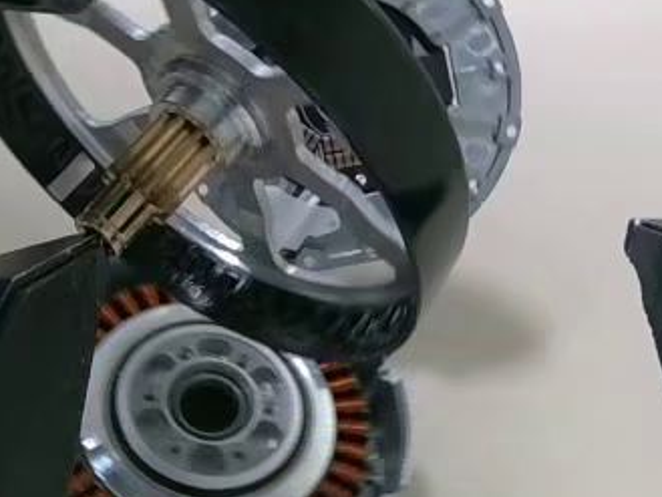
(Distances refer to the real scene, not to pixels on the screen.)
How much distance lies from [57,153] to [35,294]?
7.5cm

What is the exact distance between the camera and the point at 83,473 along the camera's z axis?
0.159 m

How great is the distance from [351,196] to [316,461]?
82 millimetres

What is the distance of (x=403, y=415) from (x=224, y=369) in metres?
0.042

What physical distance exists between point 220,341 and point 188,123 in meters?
0.096

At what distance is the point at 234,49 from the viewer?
0.315 feet

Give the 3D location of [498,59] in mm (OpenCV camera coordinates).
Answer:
(42, -48, 196)

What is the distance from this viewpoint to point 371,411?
7.47 inches

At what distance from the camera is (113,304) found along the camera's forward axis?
189 millimetres

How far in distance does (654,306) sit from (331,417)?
9.9cm

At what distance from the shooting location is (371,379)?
195mm

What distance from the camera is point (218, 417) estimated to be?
176 millimetres

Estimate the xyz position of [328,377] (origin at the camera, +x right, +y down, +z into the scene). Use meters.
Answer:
(-0.001, 0.031, 0.194)

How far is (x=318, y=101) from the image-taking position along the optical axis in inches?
2.96

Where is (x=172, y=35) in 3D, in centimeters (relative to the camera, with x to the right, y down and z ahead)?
(-2.1, -2.8, 9.9)

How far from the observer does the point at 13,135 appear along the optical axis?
5.68 inches

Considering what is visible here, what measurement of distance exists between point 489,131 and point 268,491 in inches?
3.96

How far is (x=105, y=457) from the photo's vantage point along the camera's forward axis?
0.162 m
